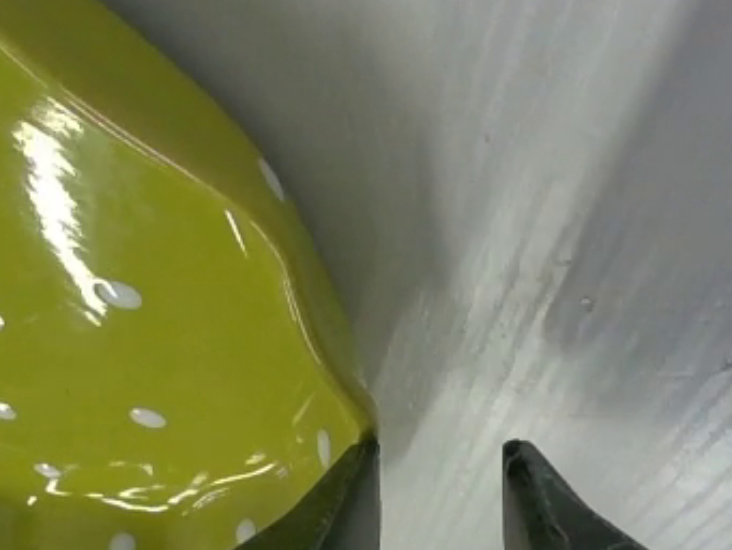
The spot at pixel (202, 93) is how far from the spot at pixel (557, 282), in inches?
From the spot at pixel (557, 282) to the spot at pixel (202, 93) it is 2.4 inches.
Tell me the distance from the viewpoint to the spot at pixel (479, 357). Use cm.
From the viewpoint of this photo, the spot at pixel (479, 357) is 15.2 centimeters away.
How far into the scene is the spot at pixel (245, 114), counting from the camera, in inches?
The distance between the lens and the spot at pixel (245, 114) is 5.2 inches.
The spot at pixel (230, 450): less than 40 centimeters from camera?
yep
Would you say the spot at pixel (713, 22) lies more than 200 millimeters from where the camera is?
nope
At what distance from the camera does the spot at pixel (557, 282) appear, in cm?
The spot at pixel (557, 282) has a depth from the camera of 13.2 centimeters.
